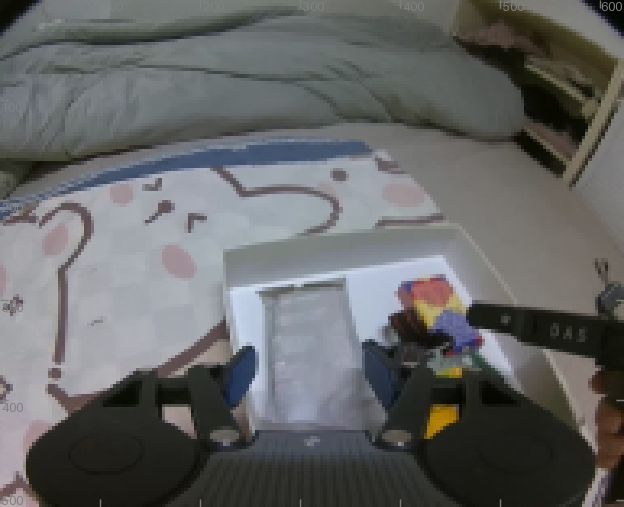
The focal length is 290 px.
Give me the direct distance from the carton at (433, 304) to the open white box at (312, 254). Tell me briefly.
Roughly 5.0 inches in a straight line.

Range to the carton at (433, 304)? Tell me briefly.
I'd say 10.6 inches.

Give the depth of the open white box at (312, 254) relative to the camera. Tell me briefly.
It's about 10.6 inches away.

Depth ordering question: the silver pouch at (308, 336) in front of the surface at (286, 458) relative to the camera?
no

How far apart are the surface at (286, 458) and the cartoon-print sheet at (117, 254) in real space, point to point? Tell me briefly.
Approximately 11.5 inches.

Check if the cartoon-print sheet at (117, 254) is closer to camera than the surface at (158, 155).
yes

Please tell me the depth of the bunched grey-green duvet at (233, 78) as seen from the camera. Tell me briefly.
17.2 inches or so.

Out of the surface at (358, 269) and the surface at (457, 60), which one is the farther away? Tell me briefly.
That would be the surface at (457, 60).

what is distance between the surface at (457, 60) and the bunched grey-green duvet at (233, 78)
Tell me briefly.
Approximately 32.6 inches.

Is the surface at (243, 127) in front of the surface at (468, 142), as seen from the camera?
yes

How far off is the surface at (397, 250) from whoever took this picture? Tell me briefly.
Roughly 12.1 inches.

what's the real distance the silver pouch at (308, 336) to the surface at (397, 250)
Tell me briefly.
I get 5.9 inches.

